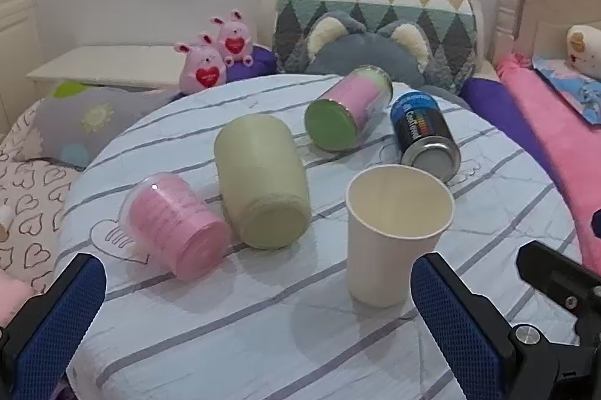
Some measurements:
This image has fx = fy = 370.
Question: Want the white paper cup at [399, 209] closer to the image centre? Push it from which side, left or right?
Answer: Right.

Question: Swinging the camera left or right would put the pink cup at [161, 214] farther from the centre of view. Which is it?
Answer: Right.

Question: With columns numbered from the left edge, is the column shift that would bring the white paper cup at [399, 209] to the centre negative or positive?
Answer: Negative.

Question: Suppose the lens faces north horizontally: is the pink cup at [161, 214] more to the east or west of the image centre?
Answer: West.

